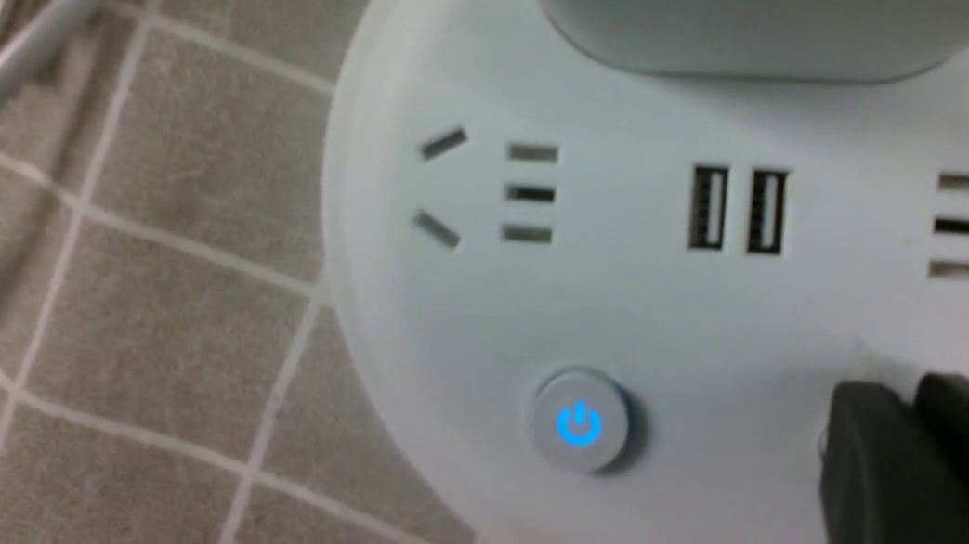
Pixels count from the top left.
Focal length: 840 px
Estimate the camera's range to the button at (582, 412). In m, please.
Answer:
Its depth is about 0.128 m.
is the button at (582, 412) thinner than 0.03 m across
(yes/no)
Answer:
Yes.
